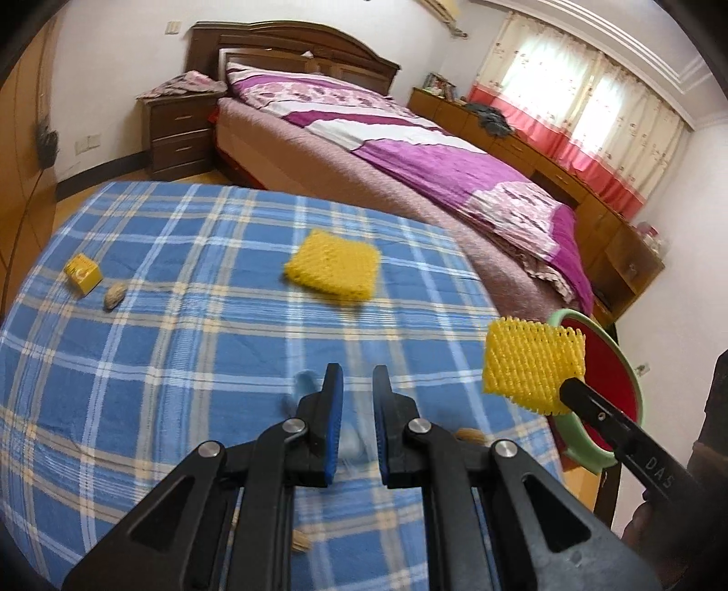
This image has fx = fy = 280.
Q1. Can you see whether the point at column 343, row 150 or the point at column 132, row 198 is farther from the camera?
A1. point at column 343, row 150

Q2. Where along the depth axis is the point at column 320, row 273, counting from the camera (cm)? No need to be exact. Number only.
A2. 25

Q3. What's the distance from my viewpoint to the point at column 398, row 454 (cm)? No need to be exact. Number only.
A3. 7

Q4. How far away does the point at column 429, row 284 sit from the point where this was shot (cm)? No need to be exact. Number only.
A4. 32

